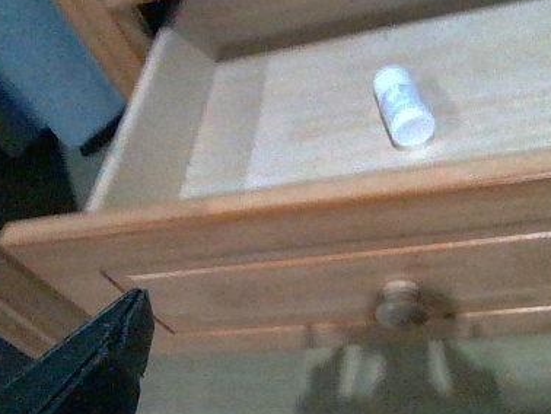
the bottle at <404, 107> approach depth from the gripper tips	28.0 cm.
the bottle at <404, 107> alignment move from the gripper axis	Right: 4.1 cm and down: 7.2 cm.
